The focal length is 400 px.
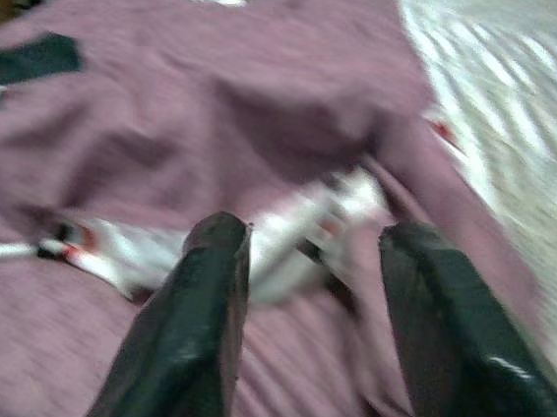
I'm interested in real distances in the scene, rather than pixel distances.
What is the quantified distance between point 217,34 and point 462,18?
1.277 feet

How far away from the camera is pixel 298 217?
223mm

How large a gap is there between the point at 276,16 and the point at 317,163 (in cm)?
31.0

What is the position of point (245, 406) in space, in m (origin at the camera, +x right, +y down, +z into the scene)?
(-0.012, 0.072, 0.144)

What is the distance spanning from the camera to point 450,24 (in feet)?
1.924

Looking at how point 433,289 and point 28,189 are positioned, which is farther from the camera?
point 28,189

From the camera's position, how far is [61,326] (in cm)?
16.6

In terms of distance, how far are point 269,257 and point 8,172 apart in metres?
0.145

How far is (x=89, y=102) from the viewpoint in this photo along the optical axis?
0.759 feet

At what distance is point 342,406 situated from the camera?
0.497ft

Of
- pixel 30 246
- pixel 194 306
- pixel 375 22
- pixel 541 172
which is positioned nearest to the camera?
pixel 194 306

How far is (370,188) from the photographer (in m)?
0.238

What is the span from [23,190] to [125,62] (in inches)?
8.66

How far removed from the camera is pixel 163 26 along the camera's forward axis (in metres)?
0.469

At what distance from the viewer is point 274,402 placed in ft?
0.472

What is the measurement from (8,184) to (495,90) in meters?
0.455

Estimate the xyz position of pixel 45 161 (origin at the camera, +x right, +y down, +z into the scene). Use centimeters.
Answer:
(-12.7, -2.5, 22.0)

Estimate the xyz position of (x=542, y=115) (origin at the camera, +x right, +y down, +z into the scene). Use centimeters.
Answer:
(26.5, -9.3, 40.1)

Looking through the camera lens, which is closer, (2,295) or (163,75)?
(2,295)

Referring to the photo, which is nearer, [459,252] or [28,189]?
[459,252]

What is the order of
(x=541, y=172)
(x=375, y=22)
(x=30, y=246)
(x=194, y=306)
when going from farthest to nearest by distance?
(x=375, y=22)
(x=541, y=172)
(x=30, y=246)
(x=194, y=306)

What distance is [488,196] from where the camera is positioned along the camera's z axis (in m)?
0.309

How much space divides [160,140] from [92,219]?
0.058 metres
